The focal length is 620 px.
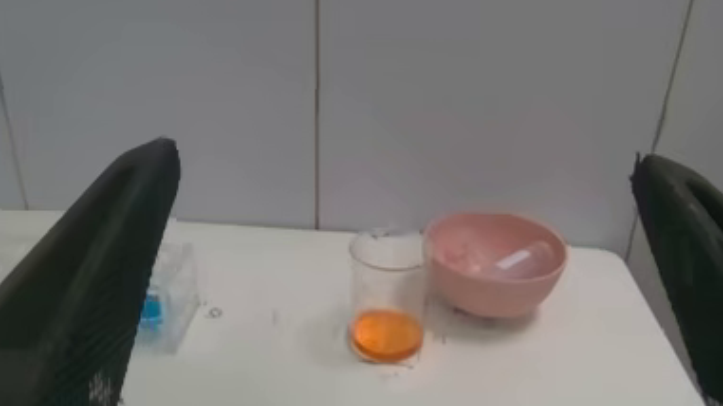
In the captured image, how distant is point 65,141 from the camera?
0.791 m

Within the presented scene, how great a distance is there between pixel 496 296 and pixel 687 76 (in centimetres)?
33.8

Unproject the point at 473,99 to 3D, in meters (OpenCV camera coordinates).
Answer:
(0.130, -0.121, 0.718)

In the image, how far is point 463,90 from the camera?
0.715 meters

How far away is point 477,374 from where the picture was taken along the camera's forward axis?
576 millimetres

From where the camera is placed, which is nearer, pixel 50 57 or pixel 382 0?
pixel 382 0

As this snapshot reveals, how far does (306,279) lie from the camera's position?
0.710m

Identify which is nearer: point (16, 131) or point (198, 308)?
point (198, 308)

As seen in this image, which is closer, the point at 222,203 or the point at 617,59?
the point at 617,59

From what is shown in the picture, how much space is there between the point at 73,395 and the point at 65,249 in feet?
0.072

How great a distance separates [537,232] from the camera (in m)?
0.688

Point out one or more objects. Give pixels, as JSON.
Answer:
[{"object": "beaker", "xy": [388, 298]}, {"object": "smooth pink bowl", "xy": [498, 264]}]

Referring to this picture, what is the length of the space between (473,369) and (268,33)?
1.402 feet

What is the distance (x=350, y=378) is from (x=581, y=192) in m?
0.382

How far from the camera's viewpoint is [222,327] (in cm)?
62.7

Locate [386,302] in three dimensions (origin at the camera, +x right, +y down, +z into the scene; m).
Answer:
(0.022, 0.090, 0.561)

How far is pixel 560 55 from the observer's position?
0.688 meters

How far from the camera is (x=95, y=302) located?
0.085 metres
